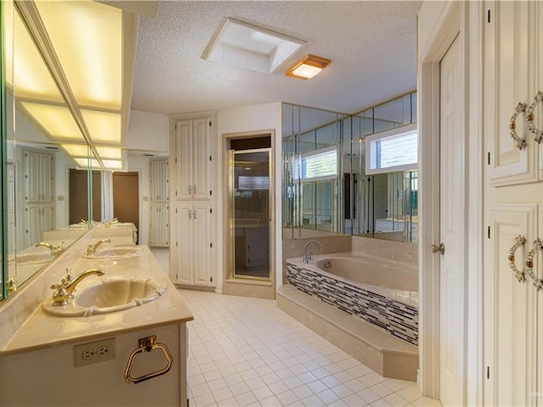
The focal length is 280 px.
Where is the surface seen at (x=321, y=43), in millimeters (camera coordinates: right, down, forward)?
(411, -1304, 2286)

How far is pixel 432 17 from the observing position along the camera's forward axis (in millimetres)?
1604

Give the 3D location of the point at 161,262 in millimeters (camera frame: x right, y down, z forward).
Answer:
(-2291, 1225, 5938)

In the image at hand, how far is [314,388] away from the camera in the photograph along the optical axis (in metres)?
1.93

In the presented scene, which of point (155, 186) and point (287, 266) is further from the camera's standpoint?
point (155, 186)

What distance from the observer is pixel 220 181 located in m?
4.08

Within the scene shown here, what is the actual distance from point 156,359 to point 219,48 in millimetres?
2452

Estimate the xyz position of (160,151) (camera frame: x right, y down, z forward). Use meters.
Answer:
(-1.66, -0.78, 4.26)

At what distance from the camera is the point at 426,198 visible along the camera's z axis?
179 centimetres

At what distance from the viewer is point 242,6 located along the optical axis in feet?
6.10

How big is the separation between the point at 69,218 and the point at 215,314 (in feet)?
6.32

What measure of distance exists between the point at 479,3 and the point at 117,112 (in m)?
2.43

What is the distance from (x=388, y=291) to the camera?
239cm

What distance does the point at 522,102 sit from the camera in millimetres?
813

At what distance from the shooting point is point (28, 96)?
1265 millimetres

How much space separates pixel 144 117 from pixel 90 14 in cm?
310

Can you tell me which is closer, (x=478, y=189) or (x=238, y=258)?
(x=478, y=189)

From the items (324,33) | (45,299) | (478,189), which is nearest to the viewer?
(478,189)

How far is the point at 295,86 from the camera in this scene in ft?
10.5

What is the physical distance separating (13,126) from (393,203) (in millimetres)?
3530

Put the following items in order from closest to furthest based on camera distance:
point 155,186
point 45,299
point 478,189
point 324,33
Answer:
1. point 478,189
2. point 45,299
3. point 324,33
4. point 155,186

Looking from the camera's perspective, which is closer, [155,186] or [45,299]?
[45,299]

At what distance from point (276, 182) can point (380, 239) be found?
5.17 feet
